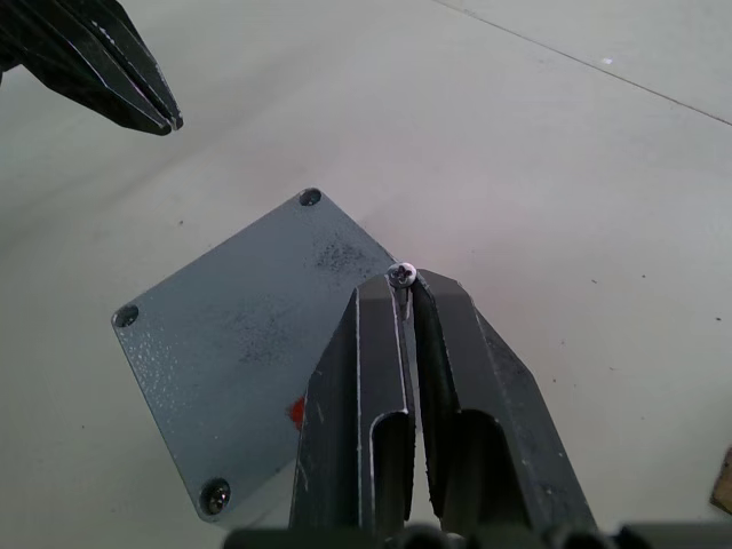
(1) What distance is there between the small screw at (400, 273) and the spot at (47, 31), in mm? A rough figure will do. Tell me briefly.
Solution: approx 124 mm
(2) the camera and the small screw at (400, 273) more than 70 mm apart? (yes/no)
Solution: Yes.
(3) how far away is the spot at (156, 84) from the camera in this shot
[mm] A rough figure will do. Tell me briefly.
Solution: Roughly 140 mm from the viewpoint.
